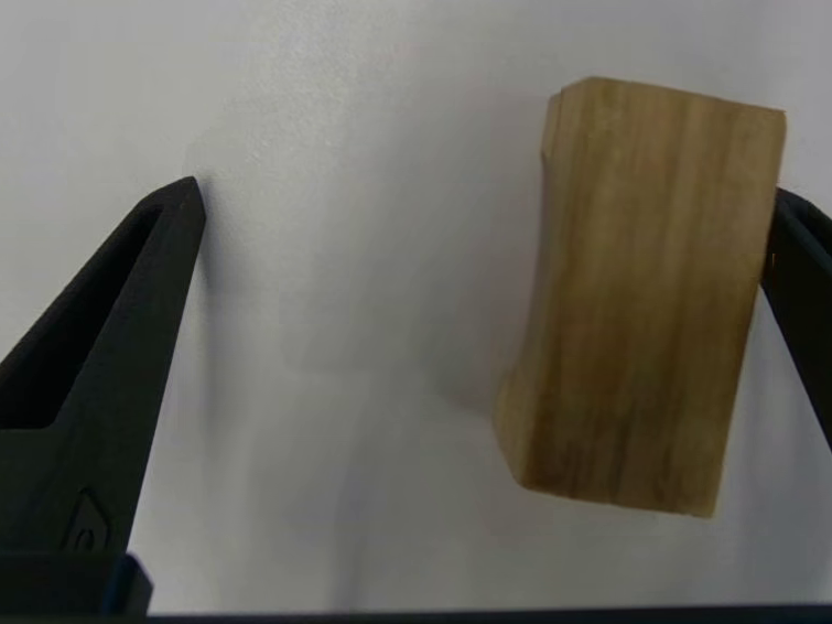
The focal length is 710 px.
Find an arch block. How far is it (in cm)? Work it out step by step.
Pixel: (646, 293)
Endpoints: (601, 503), (674, 90)
Span in pixels = √((674 - 601)² + (503 - 90)²) = 419 px
True span ≈ 5.8 cm
Distance = focal length × true span / span in pixels = 710 × 5.8 / 419 = 9.8 cm
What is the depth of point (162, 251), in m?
0.097
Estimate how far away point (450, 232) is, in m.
0.118
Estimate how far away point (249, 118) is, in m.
0.114
